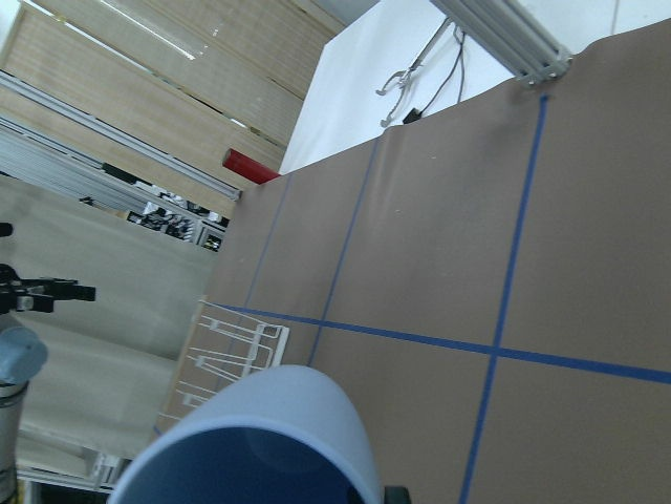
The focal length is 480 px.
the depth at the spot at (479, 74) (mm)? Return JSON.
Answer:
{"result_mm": 960}
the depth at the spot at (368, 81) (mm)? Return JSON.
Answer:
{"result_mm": 1339}
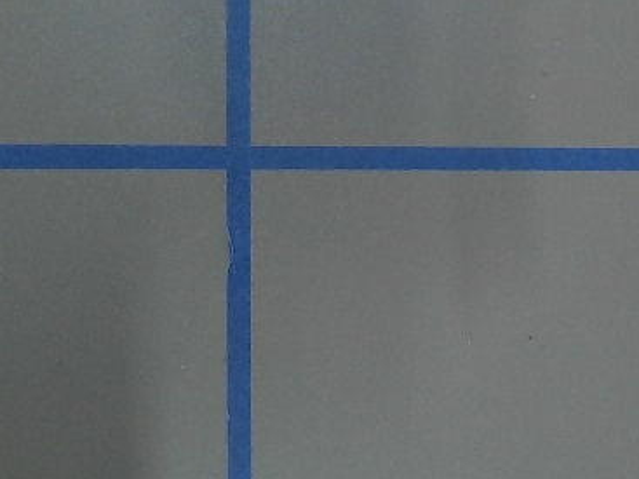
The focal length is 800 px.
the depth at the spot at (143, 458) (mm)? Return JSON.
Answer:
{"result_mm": 334}
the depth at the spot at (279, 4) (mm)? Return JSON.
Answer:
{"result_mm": 353}
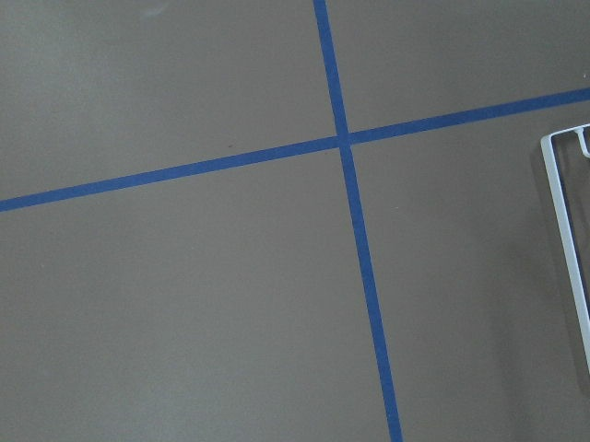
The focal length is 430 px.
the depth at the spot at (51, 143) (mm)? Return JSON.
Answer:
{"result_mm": 394}
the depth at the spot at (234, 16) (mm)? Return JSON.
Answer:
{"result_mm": 374}
